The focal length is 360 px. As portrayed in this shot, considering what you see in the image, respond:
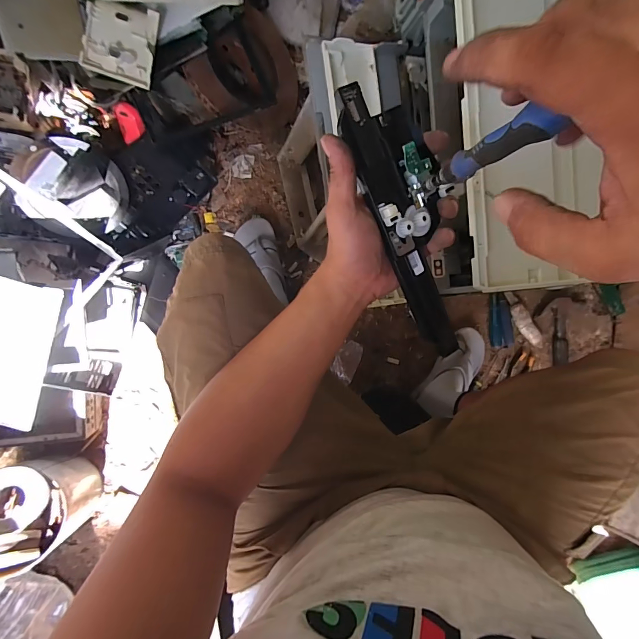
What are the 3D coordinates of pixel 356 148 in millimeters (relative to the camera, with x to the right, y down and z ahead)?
(30, -130, 275)

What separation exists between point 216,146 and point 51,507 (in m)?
0.750

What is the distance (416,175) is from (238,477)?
0.277 meters

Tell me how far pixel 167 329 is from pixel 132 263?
485 millimetres

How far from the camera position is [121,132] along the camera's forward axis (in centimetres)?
75.3

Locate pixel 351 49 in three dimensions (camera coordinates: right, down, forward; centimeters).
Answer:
(4.4, -34.6, 46.4)

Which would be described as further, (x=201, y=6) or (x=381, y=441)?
(x=201, y=6)

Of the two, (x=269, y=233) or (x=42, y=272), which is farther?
(x=269, y=233)

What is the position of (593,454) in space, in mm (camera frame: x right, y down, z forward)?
(322, 159, 393)

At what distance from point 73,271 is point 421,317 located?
61.6 cm

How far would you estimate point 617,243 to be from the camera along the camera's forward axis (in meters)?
0.131

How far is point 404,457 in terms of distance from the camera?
40.6 cm

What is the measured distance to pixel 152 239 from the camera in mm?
758

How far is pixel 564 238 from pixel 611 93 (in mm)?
51

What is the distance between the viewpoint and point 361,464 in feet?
1.271

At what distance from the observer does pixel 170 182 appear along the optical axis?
0.756m

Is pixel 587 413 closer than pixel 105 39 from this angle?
Yes

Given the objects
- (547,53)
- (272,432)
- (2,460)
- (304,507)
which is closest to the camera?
(547,53)

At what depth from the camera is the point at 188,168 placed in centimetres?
74.4

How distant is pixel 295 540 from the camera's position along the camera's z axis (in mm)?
347

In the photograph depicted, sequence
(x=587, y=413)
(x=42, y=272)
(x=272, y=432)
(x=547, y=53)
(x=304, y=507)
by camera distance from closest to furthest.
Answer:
(x=547, y=53) < (x=272, y=432) < (x=304, y=507) < (x=587, y=413) < (x=42, y=272)

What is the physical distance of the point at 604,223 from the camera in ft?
0.441

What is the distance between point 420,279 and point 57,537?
726 millimetres
